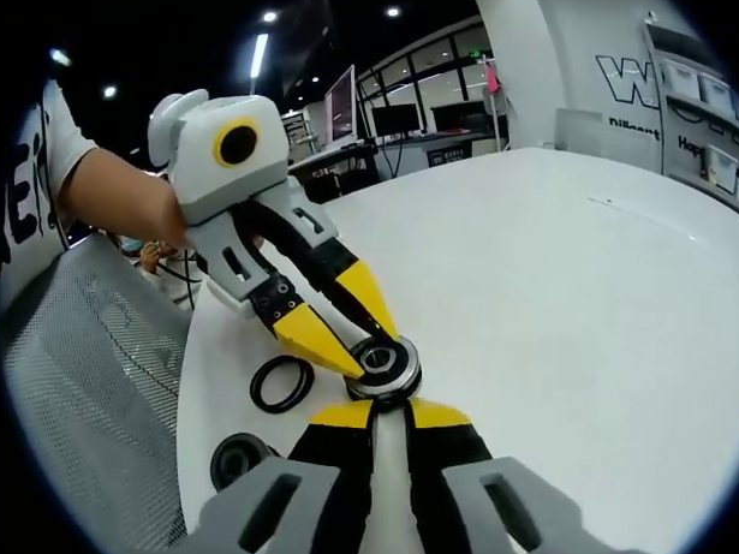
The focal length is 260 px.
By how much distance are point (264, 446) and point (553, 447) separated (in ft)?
0.458

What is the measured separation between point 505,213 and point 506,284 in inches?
6.39

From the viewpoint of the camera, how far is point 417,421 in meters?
0.083

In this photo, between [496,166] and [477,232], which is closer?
[477,232]

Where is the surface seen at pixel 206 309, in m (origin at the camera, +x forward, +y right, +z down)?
(0.283, -0.215, 0.041)

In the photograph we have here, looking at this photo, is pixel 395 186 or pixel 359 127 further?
pixel 359 127

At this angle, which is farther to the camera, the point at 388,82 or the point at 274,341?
the point at 388,82

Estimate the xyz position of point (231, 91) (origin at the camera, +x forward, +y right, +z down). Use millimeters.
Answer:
(2871, -2306, -3023)

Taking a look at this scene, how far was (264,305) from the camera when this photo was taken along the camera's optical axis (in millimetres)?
119

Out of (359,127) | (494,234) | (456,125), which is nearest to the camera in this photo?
(494,234)

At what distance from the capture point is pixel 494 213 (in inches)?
11.77

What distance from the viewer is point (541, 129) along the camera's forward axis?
1.631 metres

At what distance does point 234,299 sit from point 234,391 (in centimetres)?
8.6

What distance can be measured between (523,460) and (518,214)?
0.959 ft

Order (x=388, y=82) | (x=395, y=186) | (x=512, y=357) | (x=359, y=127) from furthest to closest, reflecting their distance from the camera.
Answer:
1. (x=388, y=82)
2. (x=359, y=127)
3. (x=395, y=186)
4. (x=512, y=357)

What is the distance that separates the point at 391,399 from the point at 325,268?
0.078 m

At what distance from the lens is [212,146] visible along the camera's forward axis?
9.8cm

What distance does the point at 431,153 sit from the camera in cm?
187.5

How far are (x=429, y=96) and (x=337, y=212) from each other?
13.301ft

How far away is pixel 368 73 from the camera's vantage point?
3.674 m

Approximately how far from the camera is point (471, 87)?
2.600 m

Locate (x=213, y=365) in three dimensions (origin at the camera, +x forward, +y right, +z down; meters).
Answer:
(0.185, -0.139, 0.078)

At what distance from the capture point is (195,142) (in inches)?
3.57
